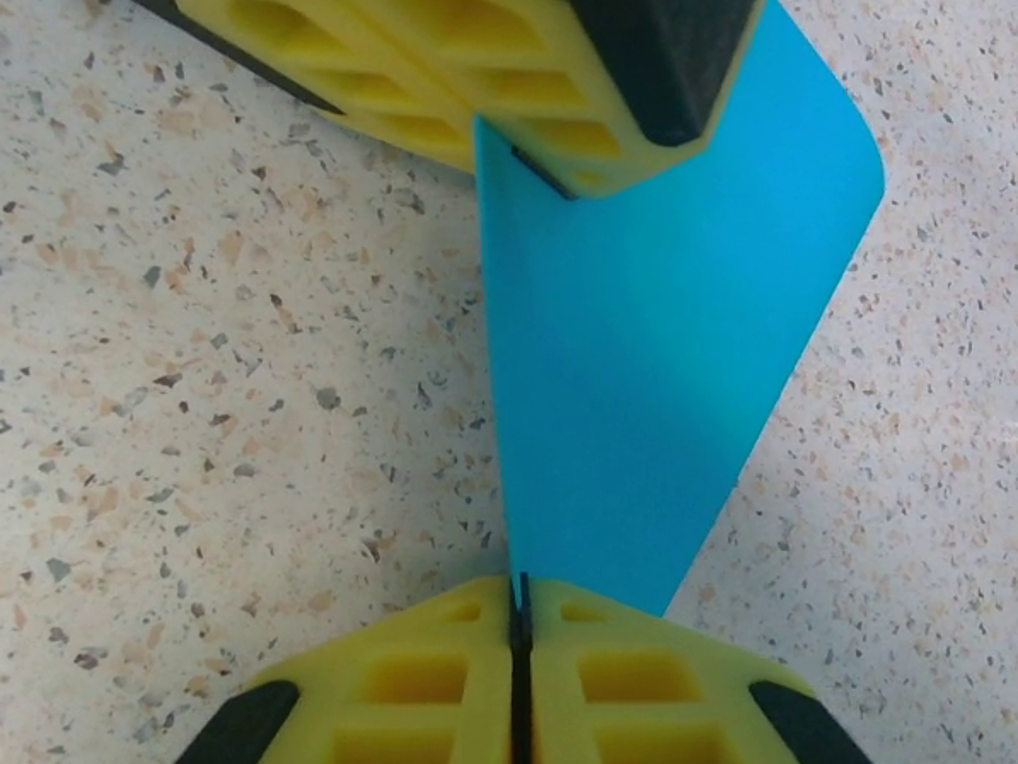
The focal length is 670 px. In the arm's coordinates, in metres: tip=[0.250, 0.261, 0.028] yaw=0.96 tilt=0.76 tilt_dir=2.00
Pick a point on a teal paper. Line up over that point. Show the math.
Teal paper: pixel (657, 307)
Where the gripper would land: (469, 593)
Offset right in the image ≈ 0.035 m
Offset up in the image ≈ 0.050 m
Image right, in the arm's axes = (cos(yaw), sin(yaw)) = (cos(0.96), sin(0.96)) = (0.574, 0.819)
Image up, in the arm's axes = (-sin(yaw), cos(yaw)) = (-0.819, 0.574)
Move = offset right × image right + offset up × image up = 0.035 × (0.574, 0.819) + 0.050 × (-0.819, 0.574) = (-0.021, 0.057) m
Target = tip + move = (0.250, 0.261) + (-0.021, 0.057) = (0.229, 0.318) m
Distance to move = √((-0.021)² + 0.057²) = 0.061 m
Lined up before the move (within 0.02 m)? 0.061 ≥ 0.02, so no
